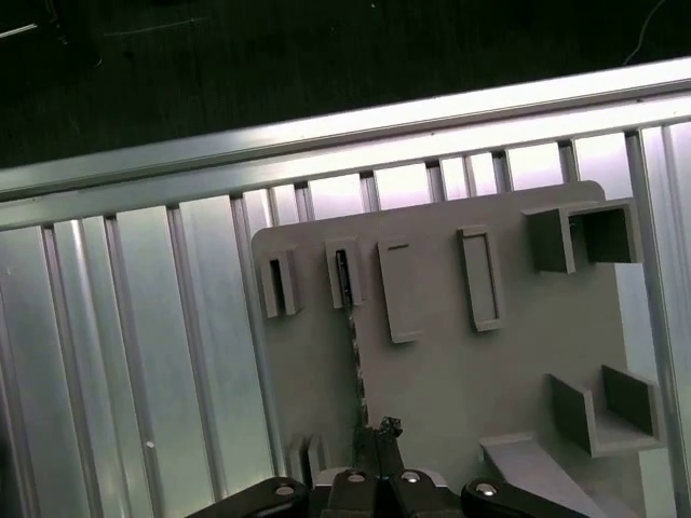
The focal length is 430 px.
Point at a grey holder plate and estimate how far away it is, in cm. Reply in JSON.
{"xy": [471, 331], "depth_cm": 25.0}
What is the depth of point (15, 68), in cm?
104.1
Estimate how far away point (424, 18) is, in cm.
102.4
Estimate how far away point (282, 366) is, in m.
0.25
